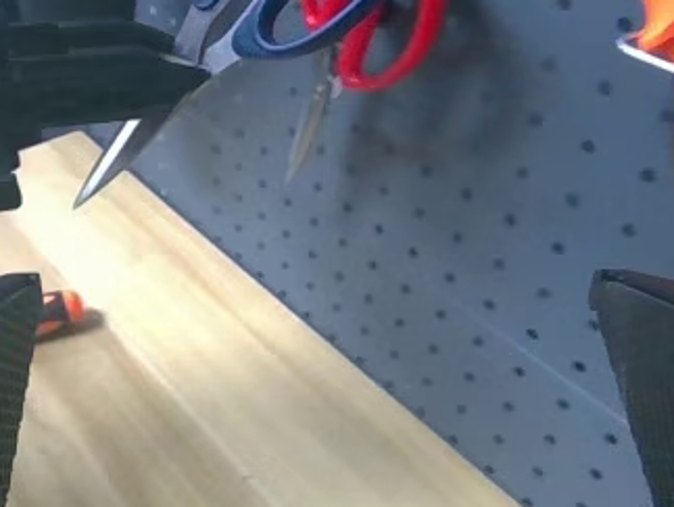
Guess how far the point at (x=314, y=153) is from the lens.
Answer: 0.433 meters
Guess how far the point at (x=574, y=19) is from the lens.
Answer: 0.290 meters
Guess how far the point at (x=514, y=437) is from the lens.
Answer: 0.404 meters
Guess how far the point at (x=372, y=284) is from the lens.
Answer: 0.440 meters
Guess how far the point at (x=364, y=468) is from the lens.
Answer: 0.430 meters
